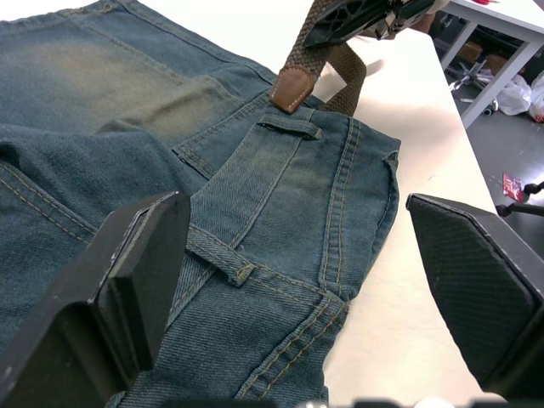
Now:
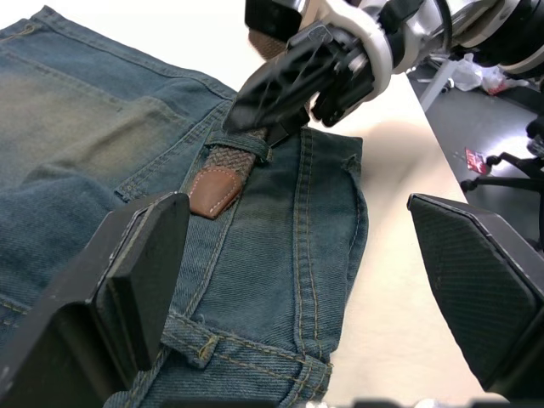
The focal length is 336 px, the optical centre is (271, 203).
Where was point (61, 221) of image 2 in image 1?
[127, 165]
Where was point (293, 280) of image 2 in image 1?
[323, 241]
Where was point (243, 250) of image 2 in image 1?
[279, 210]
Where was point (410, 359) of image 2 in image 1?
[419, 327]
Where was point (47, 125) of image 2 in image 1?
[117, 89]
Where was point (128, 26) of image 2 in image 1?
[191, 14]
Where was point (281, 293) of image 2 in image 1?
[309, 250]
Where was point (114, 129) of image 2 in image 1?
[174, 99]
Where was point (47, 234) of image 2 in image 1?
[115, 174]
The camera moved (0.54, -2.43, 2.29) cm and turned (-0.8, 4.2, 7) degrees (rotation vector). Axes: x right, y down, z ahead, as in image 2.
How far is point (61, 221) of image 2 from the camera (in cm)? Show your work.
In image 1: (127, 165)
Lens distortion: small
Without the rotation = (127, 165) rotated by (0.8, -4.2, -7) degrees = (93, 179)
Disparity in y = 179 - 221 = -42 px
Pixels from centre = 179 - 203 = -24 px
Depth = (focal length * move down - pixels from centre * move ahead) / disparity = (336 * (-2.43) - (-24) * 2.29) / (-42) = (-816.48 - (-54.96)) / (-42) = -761.52 / (-42) = 18.1 cm
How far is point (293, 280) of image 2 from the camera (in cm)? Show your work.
In image 1: (323, 241)
Lens distortion: small
Without the rotation = (323, 241) rotated by (0.8, -4.2, -7) degrees = (302, 231)
Disparity in y = 231 - 280 = -49 px
Pixels from centre = 231 - 203 = 28 px
Depth = (focal length * move down - pixels from centre * move ahead) / disparity = (336 * (-2.43) - 28 * 2.29) / (-49) = (-816.48 - 64.12) / (-49) = -880.6 / (-49) = 18.0 cm
